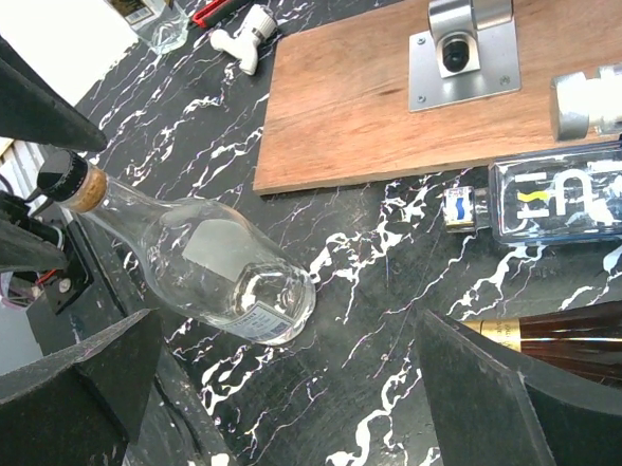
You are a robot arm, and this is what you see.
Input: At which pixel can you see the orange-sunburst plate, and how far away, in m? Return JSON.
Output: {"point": null, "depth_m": null}
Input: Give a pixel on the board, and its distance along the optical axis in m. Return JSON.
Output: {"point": [352, 106], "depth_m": 0.49}
